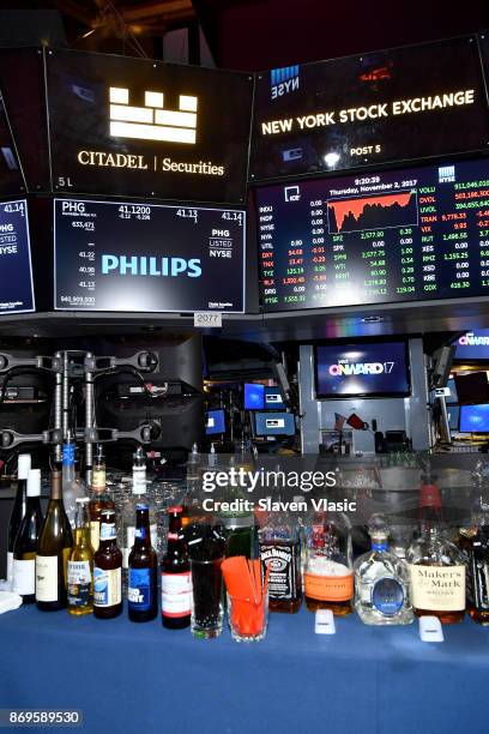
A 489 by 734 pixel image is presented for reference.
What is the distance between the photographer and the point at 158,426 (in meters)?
2.29

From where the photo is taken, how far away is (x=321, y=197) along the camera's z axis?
2.33 metres

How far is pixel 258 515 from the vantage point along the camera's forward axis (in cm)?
163

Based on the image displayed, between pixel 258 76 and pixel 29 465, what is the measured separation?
1.80m

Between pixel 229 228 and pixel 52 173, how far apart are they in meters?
0.74

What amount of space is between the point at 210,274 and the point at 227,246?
143mm

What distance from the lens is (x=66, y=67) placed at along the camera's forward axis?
215 centimetres

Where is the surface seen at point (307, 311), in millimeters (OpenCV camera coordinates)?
(269, -238, 2350)

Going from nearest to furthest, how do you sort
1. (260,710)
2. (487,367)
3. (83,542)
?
(260,710) → (83,542) → (487,367)

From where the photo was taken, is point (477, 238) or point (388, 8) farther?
point (388, 8)

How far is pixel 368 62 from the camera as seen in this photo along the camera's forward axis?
2.22 meters

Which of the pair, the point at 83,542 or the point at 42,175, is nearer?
the point at 83,542

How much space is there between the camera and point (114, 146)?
2.22 metres

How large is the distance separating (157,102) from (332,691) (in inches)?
84.1

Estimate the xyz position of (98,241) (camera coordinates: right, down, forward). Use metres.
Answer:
(-0.58, -0.50, 2.21)

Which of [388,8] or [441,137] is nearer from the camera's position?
[441,137]

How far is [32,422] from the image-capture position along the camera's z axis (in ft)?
8.02

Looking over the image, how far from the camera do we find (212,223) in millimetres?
2303

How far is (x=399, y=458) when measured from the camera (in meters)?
1.65

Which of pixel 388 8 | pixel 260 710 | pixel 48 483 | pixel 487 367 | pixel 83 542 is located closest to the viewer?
pixel 260 710

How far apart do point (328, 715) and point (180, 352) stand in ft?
4.87

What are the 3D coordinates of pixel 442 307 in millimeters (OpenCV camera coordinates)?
(818, -245, 2268)

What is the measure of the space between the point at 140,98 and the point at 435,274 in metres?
1.39
